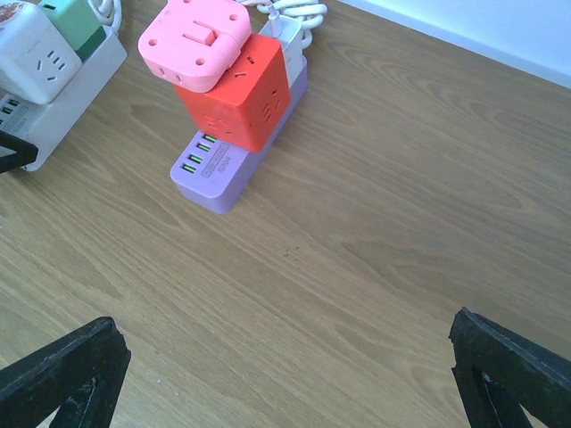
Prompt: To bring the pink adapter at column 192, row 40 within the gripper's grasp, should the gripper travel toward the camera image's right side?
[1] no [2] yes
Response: [1]

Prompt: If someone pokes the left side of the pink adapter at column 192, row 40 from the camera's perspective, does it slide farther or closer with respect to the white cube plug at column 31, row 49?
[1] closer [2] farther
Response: [2]

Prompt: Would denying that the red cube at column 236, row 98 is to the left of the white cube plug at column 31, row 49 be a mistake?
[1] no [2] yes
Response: [1]

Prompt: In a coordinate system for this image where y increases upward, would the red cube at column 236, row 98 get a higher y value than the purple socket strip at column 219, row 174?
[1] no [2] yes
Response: [2]

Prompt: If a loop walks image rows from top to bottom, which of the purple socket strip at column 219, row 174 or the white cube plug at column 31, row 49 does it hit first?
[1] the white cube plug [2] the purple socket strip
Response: [1]

